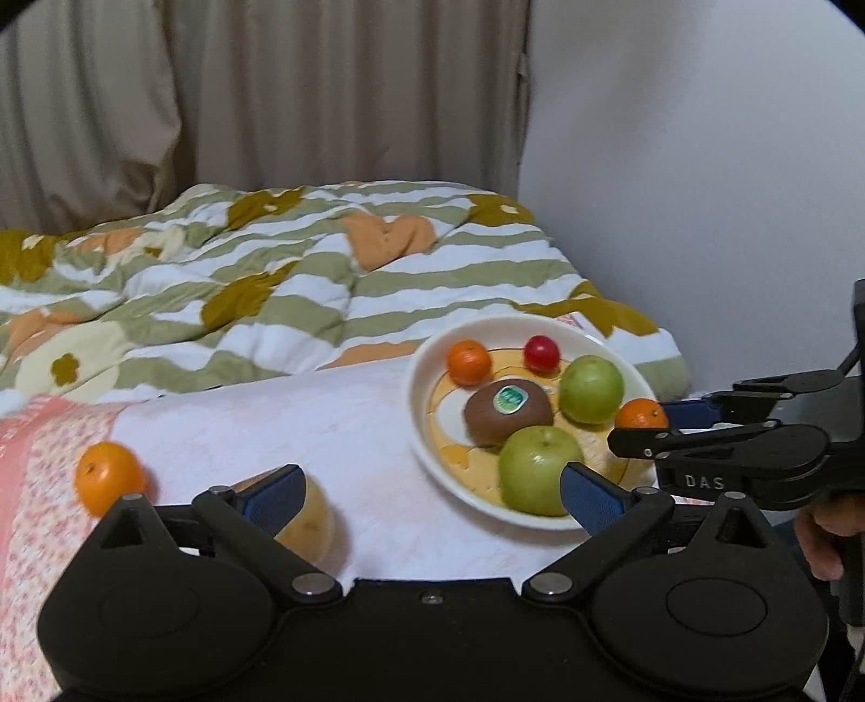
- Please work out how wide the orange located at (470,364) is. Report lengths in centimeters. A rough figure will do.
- approx. 4 centimetres
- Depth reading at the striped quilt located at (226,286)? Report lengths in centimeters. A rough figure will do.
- approx. 72 centimetres
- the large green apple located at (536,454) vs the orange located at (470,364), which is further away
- the orange
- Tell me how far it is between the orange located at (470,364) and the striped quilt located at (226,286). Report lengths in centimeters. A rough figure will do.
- approx. 62 centimetres
